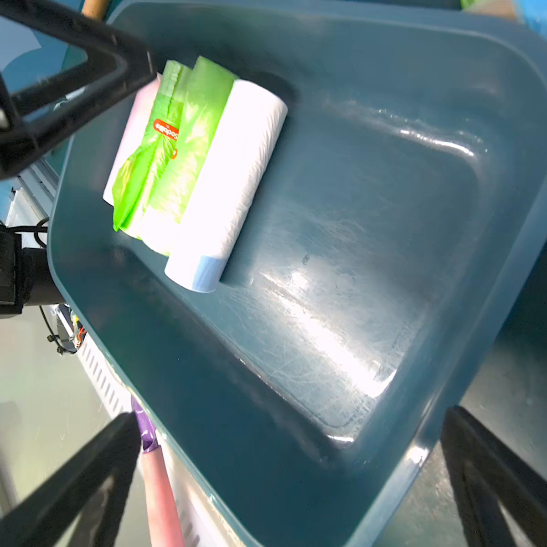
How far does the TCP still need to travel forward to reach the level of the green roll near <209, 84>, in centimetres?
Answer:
Around 20.5 cm
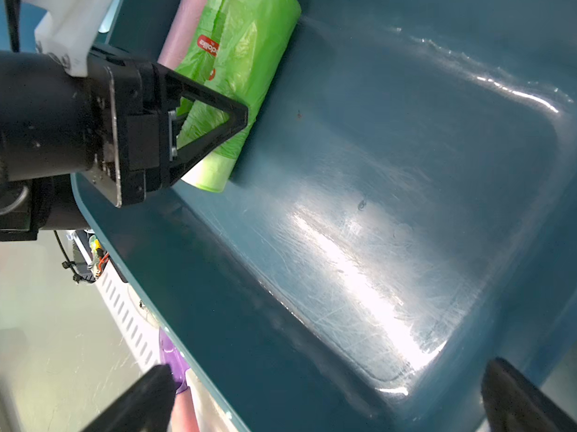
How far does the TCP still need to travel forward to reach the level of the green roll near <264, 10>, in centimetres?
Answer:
Around 19.1 cm
